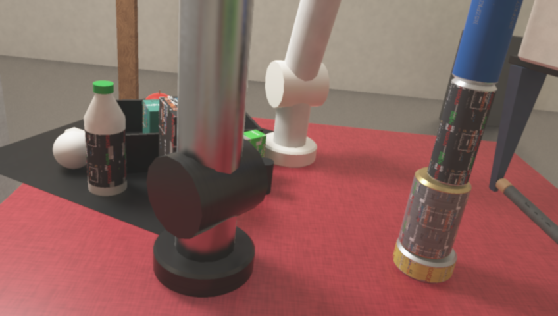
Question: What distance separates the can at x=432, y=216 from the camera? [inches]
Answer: 23.9 inches

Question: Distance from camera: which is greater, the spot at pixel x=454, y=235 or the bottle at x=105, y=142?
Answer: the bottle at x=105, y=142

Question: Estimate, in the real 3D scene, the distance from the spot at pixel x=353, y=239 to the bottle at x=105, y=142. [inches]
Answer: 16.4 inches

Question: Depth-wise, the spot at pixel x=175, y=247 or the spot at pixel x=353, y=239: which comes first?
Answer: the spot at pixel x=175, y=247

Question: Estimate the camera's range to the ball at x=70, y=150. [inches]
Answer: 31.2 inches

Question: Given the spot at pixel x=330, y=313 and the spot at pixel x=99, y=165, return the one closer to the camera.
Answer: the spot at pixel x=330, y=313

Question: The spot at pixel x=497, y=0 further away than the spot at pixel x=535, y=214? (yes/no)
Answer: yes

